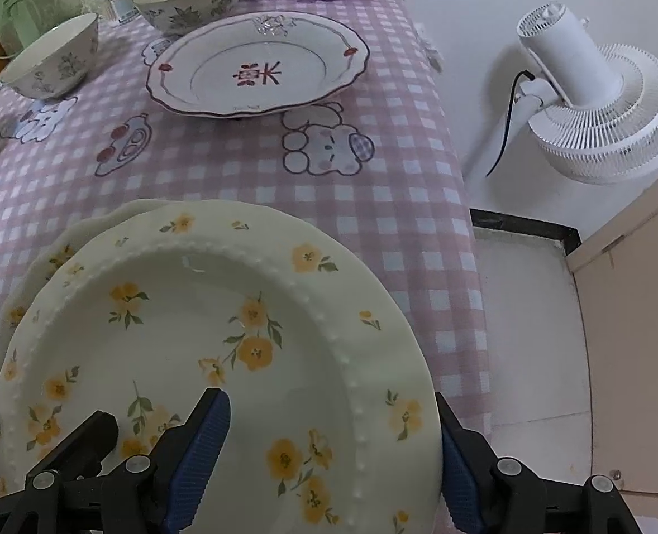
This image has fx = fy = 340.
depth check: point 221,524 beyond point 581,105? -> No
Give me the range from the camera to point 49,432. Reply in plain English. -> Estimated at 10.9 cm.
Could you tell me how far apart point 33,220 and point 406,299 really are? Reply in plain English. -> Somewhere around 28.5 cm.
